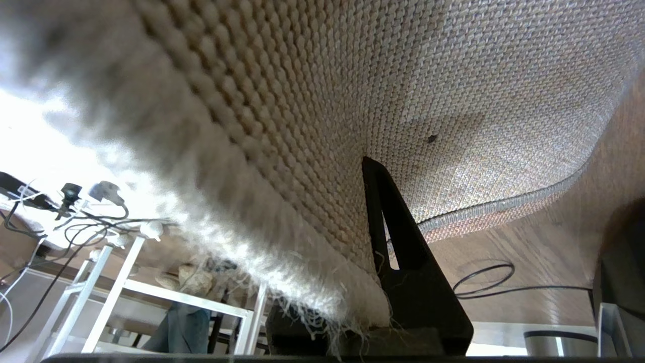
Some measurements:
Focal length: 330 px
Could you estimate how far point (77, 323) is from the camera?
It's 93.9 cm away.
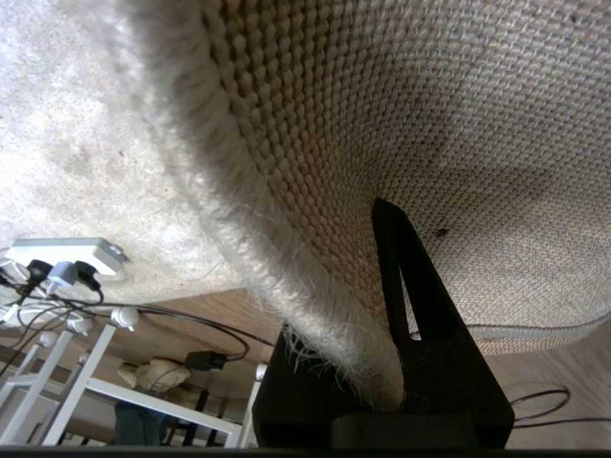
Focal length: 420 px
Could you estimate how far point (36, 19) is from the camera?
It's 31.4 cm away.
